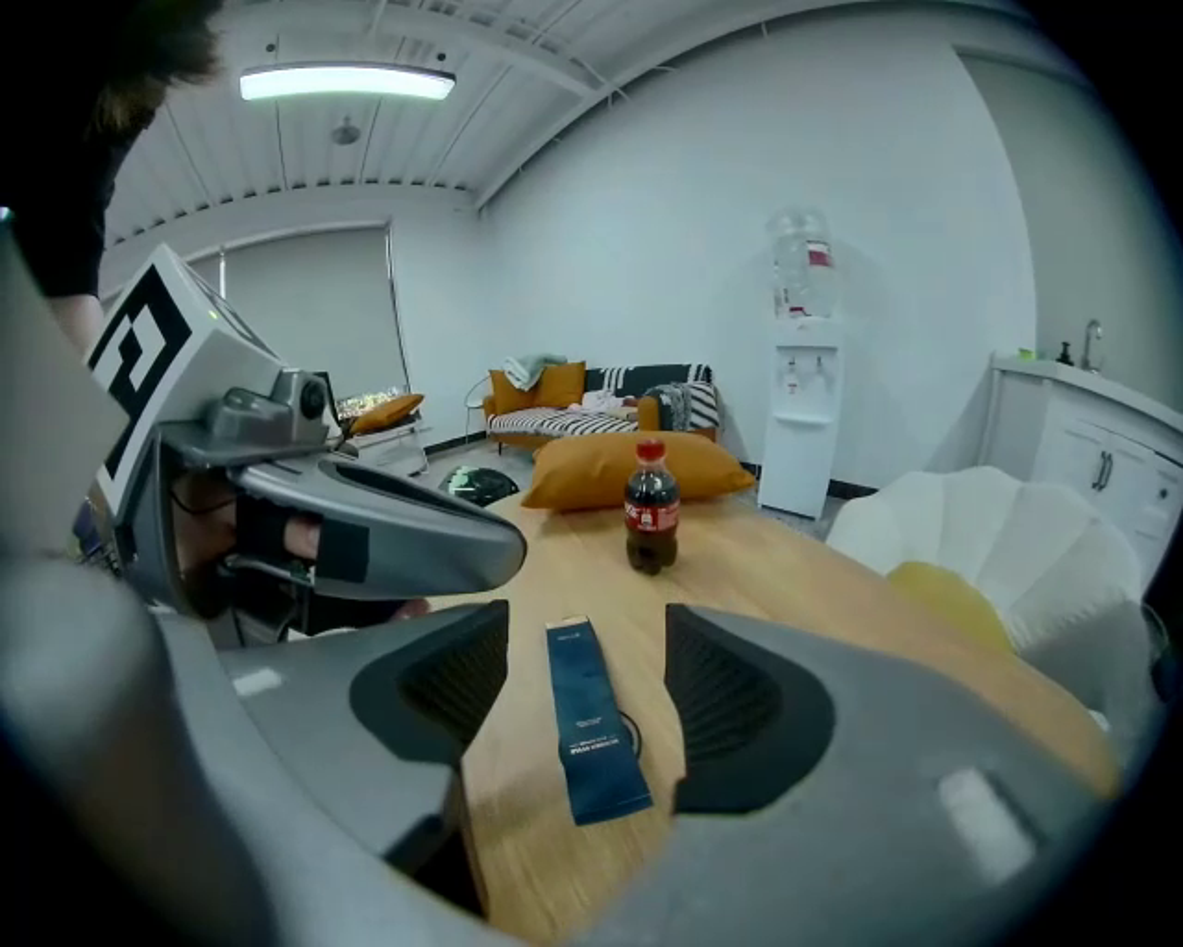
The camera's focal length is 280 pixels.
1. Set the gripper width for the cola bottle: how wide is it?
roughly 0.06 m
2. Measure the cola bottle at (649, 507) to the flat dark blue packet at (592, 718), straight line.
roughly 0.19 m
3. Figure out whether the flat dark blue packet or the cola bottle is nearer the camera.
the flat dark blue packet
